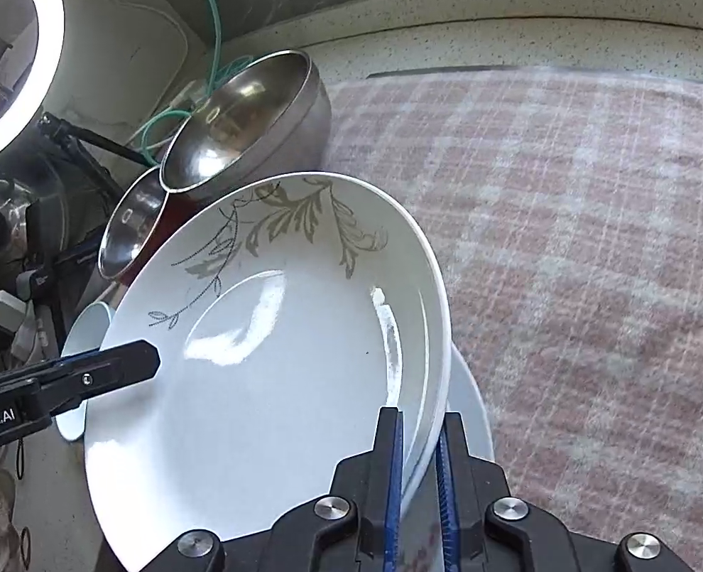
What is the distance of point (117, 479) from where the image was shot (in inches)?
6.58

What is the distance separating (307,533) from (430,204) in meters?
0.219

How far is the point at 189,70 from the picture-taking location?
65.8cm

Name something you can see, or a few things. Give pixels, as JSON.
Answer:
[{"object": "flowered plate", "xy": [461, 409]}]

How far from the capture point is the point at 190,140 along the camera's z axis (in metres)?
0.348

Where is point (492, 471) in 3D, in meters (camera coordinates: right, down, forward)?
(0.031, 0.042, 0.089)

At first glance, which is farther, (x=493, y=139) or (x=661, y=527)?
(x=493, y=139)

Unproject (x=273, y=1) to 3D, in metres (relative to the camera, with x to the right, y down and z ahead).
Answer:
(-0.124, -0.399, 0.519)

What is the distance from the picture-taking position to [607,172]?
20.9 cm

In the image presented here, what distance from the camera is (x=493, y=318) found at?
0.675 ft

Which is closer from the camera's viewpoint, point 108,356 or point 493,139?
point 108,356

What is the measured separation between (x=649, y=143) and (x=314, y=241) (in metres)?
0.198

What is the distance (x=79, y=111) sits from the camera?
0.534 metres

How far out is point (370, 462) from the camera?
93 mm

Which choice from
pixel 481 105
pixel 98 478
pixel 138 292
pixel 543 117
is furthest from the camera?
pixel 481 105

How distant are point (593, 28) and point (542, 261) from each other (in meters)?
0.293

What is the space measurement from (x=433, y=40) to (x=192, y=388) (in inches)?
16.43

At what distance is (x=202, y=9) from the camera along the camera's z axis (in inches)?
22.91
